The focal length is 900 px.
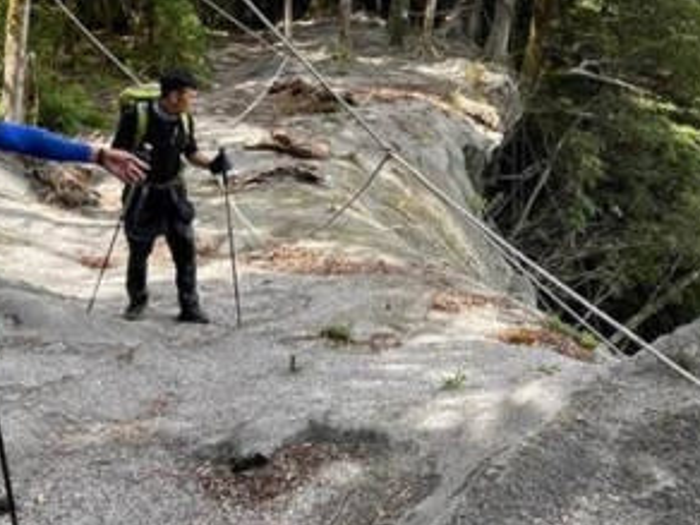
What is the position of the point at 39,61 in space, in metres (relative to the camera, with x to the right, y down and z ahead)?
(-5.37, -3.61, 17.13)

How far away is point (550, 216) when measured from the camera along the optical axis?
22874 mm

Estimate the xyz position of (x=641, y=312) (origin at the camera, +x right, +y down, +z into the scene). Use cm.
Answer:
(786, 135, 2309)

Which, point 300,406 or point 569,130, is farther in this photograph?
point 569,130

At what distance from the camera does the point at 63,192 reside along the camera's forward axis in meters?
13.0

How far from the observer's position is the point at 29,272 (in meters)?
9.95

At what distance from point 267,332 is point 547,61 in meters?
17.9

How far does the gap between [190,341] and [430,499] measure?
4.12 meters

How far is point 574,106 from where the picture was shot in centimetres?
2308

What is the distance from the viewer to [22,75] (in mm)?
12099

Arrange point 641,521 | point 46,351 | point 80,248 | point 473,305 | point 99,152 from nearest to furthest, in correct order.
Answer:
point 641,521, point 99,152, point 46,351, point 473,305, point 80,248

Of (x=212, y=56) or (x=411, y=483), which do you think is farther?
(x=212, y=56)

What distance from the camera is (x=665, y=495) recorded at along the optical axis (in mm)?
4051

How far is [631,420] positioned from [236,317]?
16.7 feet

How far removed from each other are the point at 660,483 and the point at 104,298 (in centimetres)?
657

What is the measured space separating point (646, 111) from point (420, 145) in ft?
32.2

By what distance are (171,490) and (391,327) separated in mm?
3520

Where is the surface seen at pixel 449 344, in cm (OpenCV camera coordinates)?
(90, 70, 774)

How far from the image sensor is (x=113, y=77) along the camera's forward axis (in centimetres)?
1872

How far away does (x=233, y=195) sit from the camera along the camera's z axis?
13.5 metres

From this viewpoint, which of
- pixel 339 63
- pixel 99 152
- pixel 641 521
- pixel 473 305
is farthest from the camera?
pixel 339 63

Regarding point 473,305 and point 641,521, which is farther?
point 473,305

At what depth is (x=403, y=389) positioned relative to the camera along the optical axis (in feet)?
20.7
